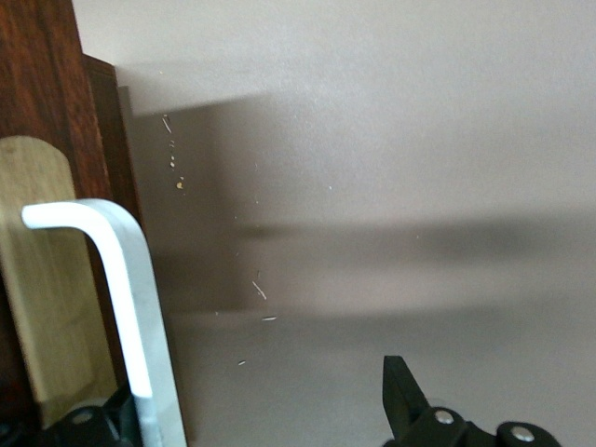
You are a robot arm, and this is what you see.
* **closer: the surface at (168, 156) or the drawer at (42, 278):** drawer at (42, 278)
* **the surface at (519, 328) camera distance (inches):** 9.8
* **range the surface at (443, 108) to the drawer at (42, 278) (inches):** 9.2
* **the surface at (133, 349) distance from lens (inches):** 4.4
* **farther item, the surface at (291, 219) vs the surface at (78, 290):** surface at (291, 219)
